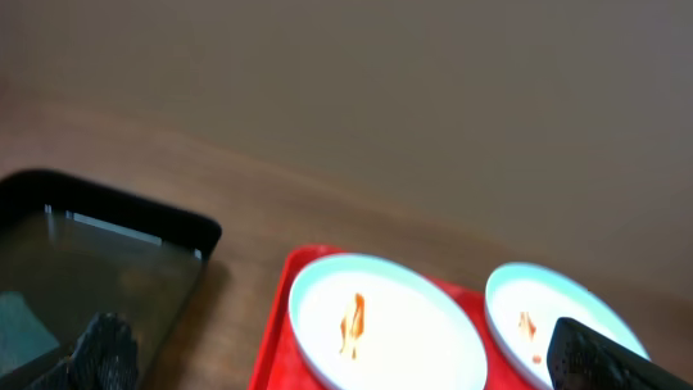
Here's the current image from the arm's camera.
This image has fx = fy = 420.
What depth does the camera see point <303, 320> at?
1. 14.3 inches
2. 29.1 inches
1. 14.3 inches
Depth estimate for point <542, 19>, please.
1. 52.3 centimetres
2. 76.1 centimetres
1. 52.3 centimetres
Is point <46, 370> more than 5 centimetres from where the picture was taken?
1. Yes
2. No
1. Yes
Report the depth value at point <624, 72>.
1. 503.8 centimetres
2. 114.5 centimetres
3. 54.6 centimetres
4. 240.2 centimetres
3. 54.6 centimetres
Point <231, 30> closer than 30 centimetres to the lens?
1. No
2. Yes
1. No
